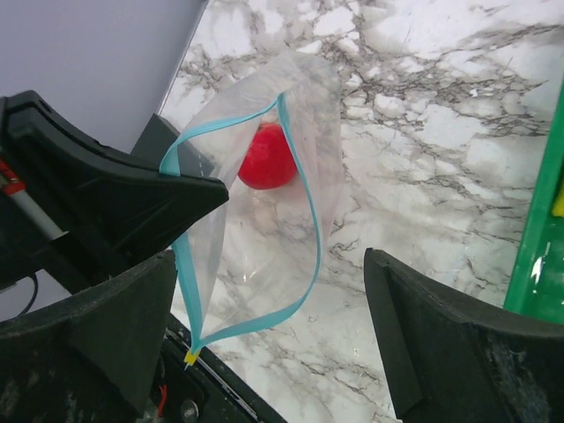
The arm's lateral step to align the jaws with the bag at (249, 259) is 3.8 cm left.
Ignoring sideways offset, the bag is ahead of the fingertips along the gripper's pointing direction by 16.1 cm.
